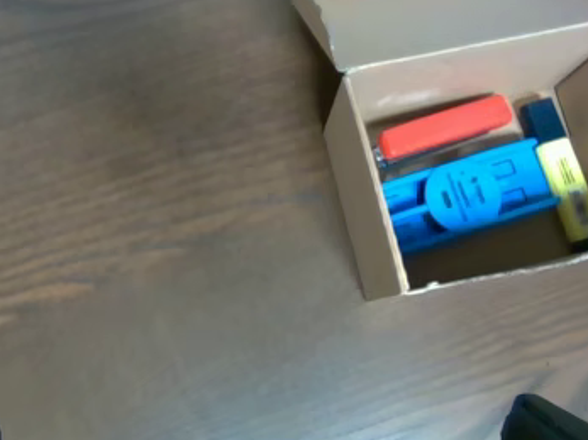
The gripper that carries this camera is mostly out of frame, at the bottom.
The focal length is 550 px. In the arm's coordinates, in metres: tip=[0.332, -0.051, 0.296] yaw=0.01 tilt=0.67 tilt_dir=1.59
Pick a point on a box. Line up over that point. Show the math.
Box: pixel (456, 11)
Spot straight below the gripper: (241, 364)
Gap right in the image ≈ 0.142 m
Gap up in the image ≈ 0.236 m
Image right, in the arm's axes = (cos(yaw), sin(yaw)) = (cos(0.01), sin(0.01)) = (1.000, 0.010)
Image up, in the arm's axes = (-sin(yaw), cos(yaw)) = (-0.010, 1.000)
Move = gap right · image right + gap up · image up = 0.142 · (1.000, 0.010) + 0.236 · (-0.010, 1.000) = (0.140, 0.237) m
Goal = tip + move = (0.332, -0.051) + (0.140, 0.237) = (0.472, 0.186) m
Distance to move = √(0.140² + 0.237²) = 0.275 m
Lined up to begin with (within 0.02 m)? 0.275 ≥ 0.02, so no
